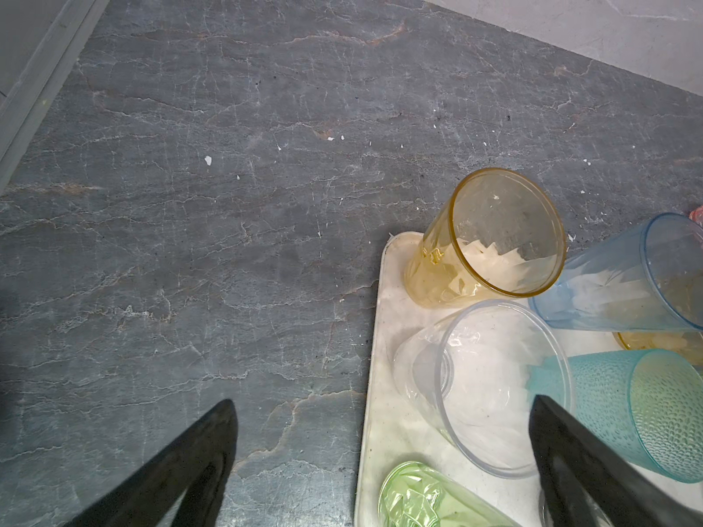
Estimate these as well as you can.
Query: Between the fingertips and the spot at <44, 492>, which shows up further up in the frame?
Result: The fingertips
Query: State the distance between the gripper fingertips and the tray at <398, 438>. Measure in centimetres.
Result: ~20.3 cm
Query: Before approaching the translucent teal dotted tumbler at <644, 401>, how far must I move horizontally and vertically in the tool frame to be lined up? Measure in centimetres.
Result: Right 18.1 cm, down 9.2 cm
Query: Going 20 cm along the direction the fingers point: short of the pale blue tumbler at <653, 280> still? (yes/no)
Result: No
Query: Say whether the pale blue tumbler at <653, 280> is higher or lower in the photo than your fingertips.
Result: Higher
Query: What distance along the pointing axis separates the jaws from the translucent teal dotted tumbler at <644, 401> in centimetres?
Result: ~7.7 cm
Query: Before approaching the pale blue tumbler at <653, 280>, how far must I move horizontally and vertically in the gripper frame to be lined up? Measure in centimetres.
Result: Right 18.7 cm, down 2.2 cm
